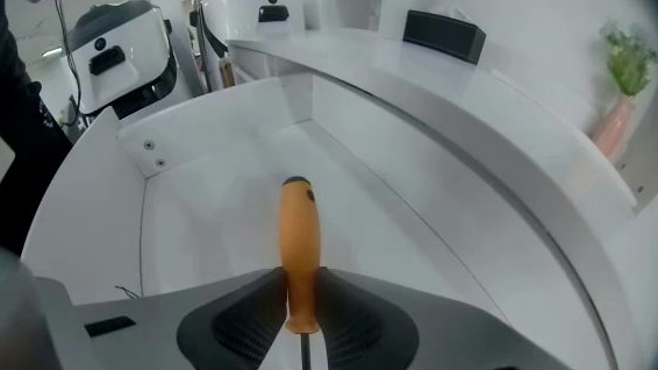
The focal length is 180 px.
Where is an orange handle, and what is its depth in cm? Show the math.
Pixel: (298, 218)
Edge pixels: (280, 255), (319, 255)
Span in the image = 319 − 280 = 39 px
Actual span ≈ 2.5 cm
Distance from the camera = focal length × actual span / span in the image = 180 × 2.5 / 39 = 11.5 cm
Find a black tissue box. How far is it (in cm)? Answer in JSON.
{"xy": [446, 41], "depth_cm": 31.1}
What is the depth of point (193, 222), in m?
0.170
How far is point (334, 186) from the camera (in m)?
0.205
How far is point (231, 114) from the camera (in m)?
0.231
